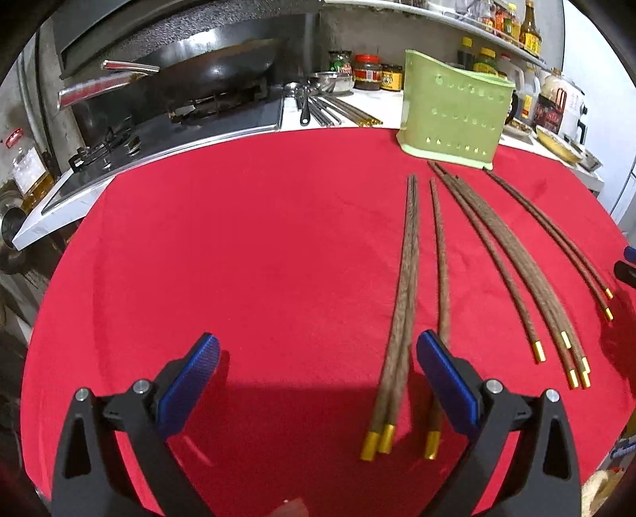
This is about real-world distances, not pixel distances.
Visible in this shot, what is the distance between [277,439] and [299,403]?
0.023 meters

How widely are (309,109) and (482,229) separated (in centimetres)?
39.9

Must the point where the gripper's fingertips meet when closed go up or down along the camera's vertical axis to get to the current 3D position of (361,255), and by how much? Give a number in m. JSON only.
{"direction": "up", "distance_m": 0.044}

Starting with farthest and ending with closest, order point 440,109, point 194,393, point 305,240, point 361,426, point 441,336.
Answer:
point 440,109, point 305,240, point 441,336, point 361,426, point 194,393

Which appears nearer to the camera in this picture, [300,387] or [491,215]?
[300,387]

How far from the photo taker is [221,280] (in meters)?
0.162

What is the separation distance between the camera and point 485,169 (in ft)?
0.833

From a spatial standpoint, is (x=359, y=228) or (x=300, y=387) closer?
(x=300, y=387)

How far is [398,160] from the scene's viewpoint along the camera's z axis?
25.9 centimetres

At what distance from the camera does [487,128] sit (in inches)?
8.47

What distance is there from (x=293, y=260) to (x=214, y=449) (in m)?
0.132

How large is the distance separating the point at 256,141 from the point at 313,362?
0.302 metres

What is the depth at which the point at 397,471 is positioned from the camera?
0.283ft

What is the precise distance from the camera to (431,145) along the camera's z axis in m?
0.256

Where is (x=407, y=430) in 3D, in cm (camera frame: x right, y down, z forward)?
(4.6, 8.3, 10.0)

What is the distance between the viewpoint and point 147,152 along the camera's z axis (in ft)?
1.125

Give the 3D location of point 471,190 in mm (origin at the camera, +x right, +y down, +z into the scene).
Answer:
(167, -85, 219)

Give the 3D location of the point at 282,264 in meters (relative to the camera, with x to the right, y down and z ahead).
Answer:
(-0.024, -0.002, 0.169)

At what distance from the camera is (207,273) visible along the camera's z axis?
166 mm

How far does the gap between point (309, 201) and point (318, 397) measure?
0.521 feet

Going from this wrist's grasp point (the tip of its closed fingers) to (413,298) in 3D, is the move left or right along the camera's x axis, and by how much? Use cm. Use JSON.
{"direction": "right", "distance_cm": 6.1}

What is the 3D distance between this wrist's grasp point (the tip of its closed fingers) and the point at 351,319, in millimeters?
24

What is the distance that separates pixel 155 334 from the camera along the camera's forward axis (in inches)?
5.36

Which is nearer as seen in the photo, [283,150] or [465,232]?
[465,232]

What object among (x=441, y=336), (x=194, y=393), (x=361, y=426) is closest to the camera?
(x=194, y=393)

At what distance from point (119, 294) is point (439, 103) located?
14.82 inches

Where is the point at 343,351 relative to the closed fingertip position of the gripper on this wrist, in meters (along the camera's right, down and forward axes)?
(0.015, 0.012, -0.001)
